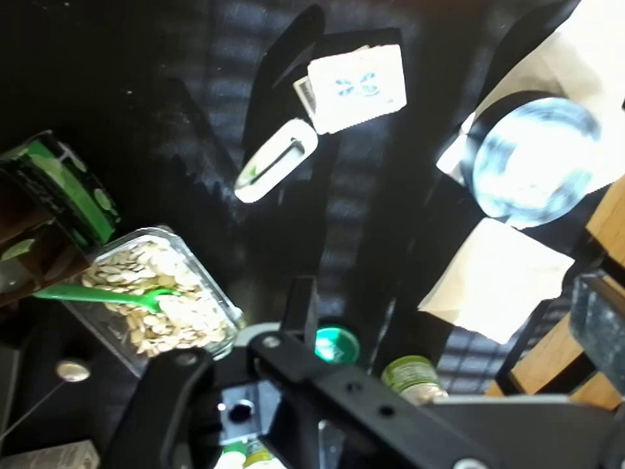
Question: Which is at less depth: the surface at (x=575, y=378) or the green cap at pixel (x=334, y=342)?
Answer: the green cap at pixel (x=334, y=342)

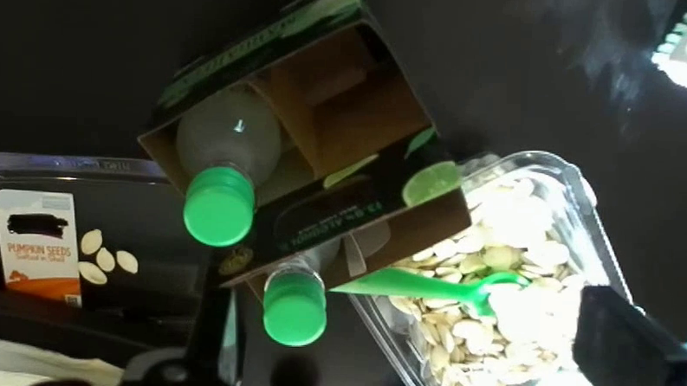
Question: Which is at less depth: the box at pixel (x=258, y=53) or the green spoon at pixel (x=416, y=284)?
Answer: the box

